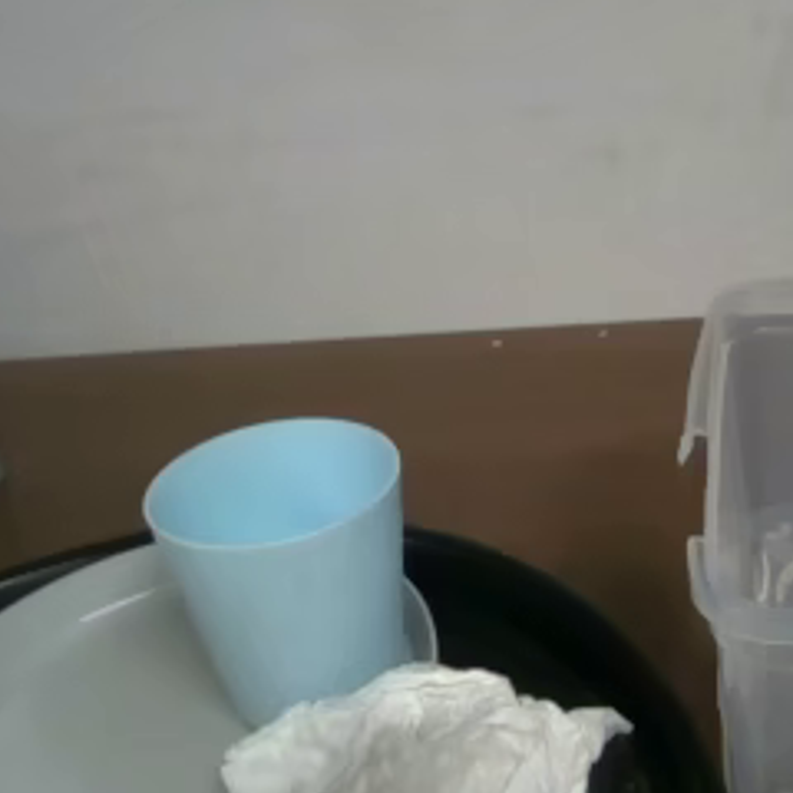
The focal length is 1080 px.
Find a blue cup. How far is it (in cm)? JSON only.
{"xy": [272, 507], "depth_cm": 34.6}
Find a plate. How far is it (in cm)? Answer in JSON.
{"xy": [64, 721], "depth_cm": 37.5}
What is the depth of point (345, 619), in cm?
31.1
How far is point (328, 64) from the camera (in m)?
0.580
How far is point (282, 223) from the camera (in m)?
0.630
